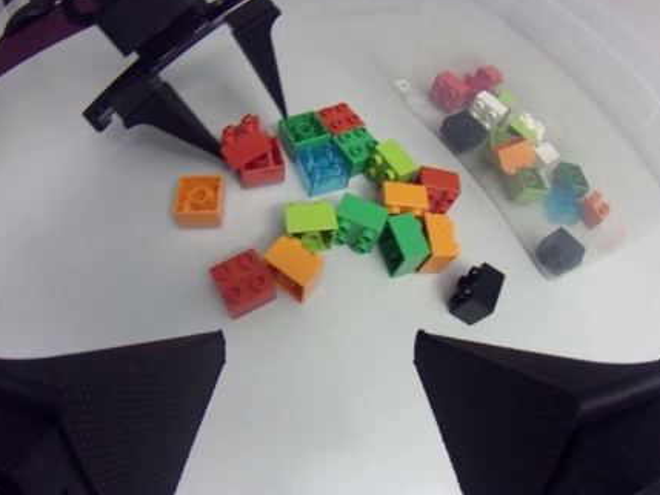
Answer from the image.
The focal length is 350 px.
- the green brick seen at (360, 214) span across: 2.9 cm
